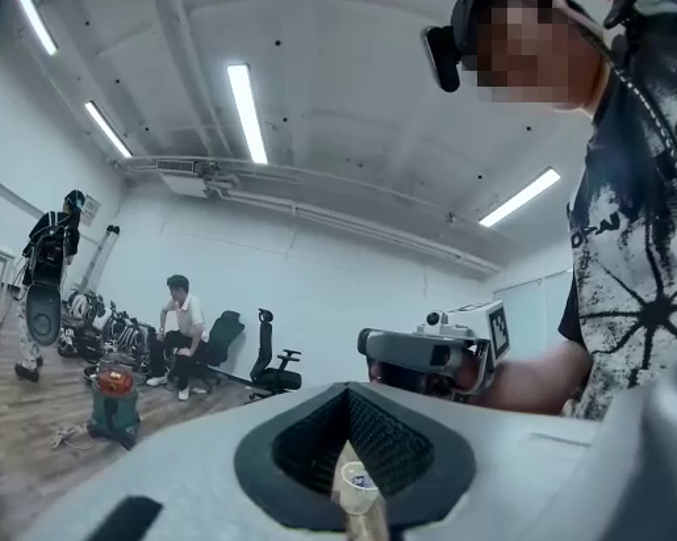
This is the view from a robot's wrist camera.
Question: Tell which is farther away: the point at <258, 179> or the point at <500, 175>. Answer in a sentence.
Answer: Depth comparison of the point at <258, 179> and the point at <500, 175>: the farther is the point at <258, 179>.

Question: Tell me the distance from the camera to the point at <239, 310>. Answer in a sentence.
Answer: In camera coordinates, the point at <239, 310> has a depth of 2.79m.

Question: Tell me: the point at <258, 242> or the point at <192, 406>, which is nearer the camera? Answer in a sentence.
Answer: Between the point at <258, 242> and the point at <192, 406>, the one that comes first in depth is the point at <192, 406>.

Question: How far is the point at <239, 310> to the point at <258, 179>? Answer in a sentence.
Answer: The distance of the point at <239, 310> from the point at <258, 179> is about 2.22m.

